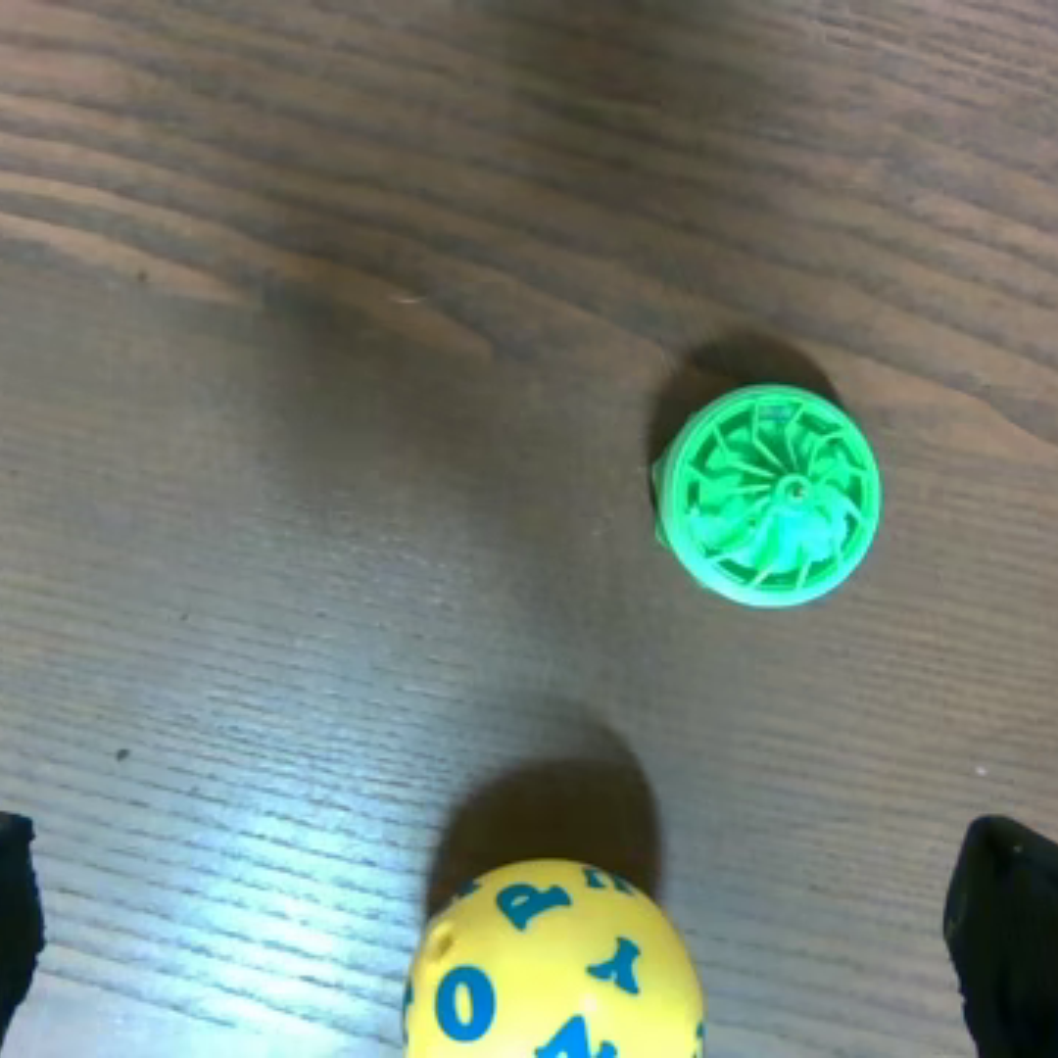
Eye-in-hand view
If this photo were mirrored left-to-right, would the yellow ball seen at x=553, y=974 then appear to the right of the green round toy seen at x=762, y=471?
yes
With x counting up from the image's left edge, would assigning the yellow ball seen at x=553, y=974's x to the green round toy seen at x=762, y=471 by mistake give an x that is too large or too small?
too small
